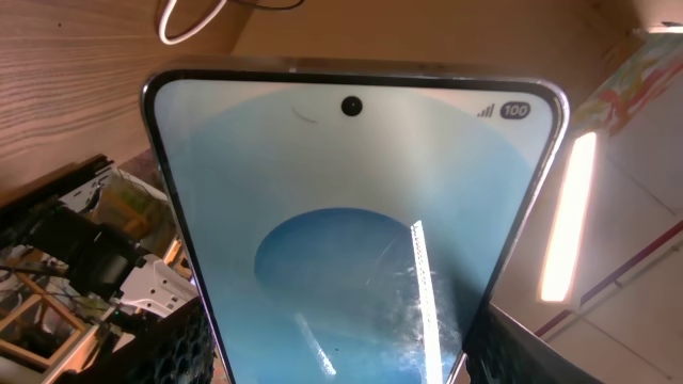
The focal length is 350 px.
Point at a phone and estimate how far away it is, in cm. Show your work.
Pixel: (352, 180)
Endpoints: (178, 225), (519, 230)
Size in pixels = sqrt((519 - 178)**2 + (230 - 225)**2) = 341 px
Actual size ~ 7.0 cm
Depth = focal length * actual size / size in pixels = 350 * 7.0 / 341 = 7.2 cm
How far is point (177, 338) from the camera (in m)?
0.072
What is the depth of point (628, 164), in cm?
201.0
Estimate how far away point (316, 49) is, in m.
0.817
